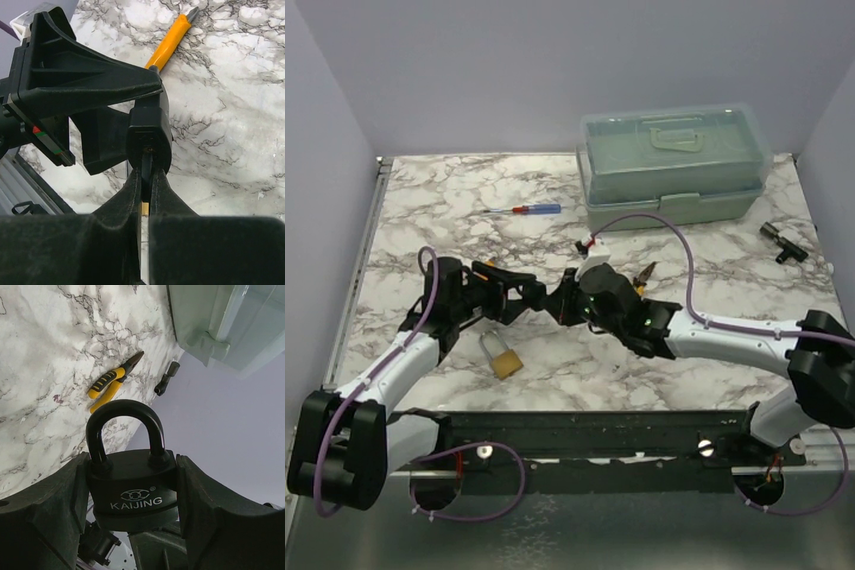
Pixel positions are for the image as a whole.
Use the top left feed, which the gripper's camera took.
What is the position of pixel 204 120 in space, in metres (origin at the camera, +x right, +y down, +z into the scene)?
(0.079, -0.027, 0.289)

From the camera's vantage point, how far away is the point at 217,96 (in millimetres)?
284

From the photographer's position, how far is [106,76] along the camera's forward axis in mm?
155

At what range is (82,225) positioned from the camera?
0.115 feet

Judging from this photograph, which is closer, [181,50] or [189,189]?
[189,189]

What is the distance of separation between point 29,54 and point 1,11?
41.6 cm

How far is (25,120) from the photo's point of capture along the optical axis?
0.154m

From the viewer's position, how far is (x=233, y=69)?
0.276 m

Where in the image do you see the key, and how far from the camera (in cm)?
[146, 159], 14.7 cm

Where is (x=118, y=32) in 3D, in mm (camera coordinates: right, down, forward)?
(-42, -193, 412)

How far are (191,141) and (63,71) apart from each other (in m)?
0.188

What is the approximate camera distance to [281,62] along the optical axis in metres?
0.245

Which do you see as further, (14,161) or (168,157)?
(14,161)

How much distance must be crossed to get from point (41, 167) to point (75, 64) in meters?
0.371

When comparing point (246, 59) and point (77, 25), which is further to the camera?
point (77, 25)

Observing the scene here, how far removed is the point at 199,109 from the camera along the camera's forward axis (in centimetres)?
29.6

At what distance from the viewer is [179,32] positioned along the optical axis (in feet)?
1.031

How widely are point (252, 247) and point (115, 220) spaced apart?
4.9 cm
